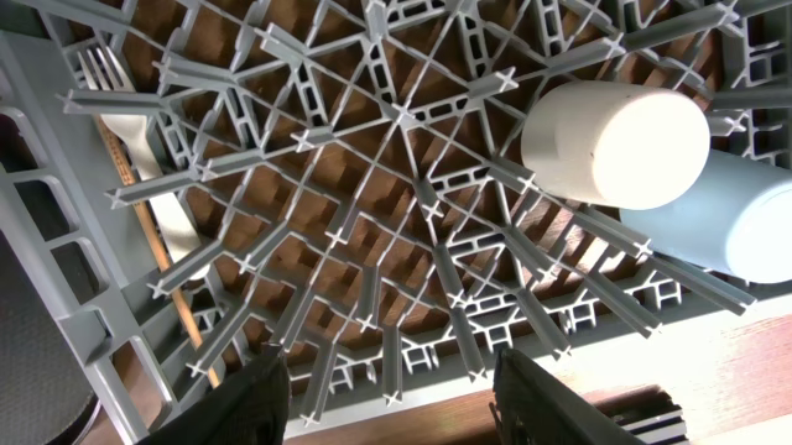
Should the end effector go left or right so it's aligned with the white cup near (614,141)? For the white cup near (614,141), it's right.
In this picture, how far from the camera is the white cup near (614,141)? About 0.190 m.
Per the end effector's camera, does it need to go up or down to point at the white cup near (614,141)? Up in the wrist-cam view.
